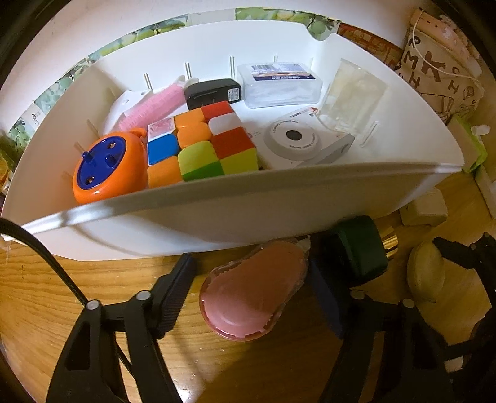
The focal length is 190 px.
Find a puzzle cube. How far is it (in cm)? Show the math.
Pixel: (198, 161)
Endpoints: (179, 166), (217, 156)
Apparent size = √((217 - 179)² + (166 - 156)²) = 39 px
Actual size ≈ 1.8 cm
Depth = focal length × actual size / apparent size = 190 × 1.8 / 39 = 8.8 cm
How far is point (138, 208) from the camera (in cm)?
4.5
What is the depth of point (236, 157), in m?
0.085
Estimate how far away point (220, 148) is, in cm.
8.6
